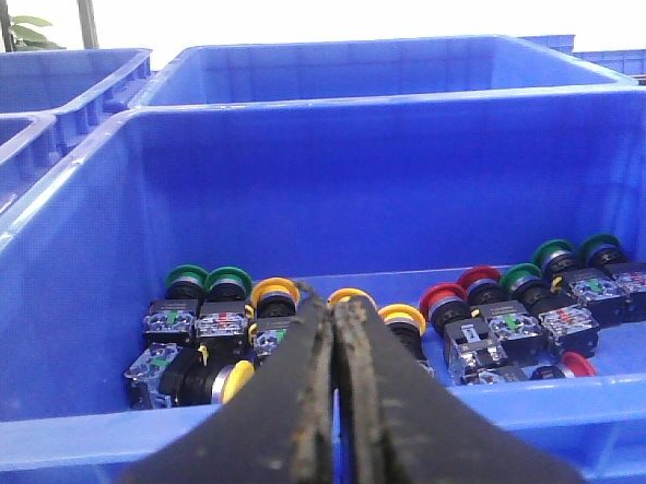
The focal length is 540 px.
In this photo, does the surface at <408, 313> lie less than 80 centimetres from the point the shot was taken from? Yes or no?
yes
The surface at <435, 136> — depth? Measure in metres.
It's roughly 0.424 metres from the lens.
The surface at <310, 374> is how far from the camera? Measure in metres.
Close to 0.082 metres.
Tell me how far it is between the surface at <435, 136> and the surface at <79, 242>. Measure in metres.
0.269 metres
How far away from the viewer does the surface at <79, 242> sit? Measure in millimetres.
Somewhere near 296 millimetres.
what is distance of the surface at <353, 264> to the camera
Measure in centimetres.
Close to 47.7 centimetres.
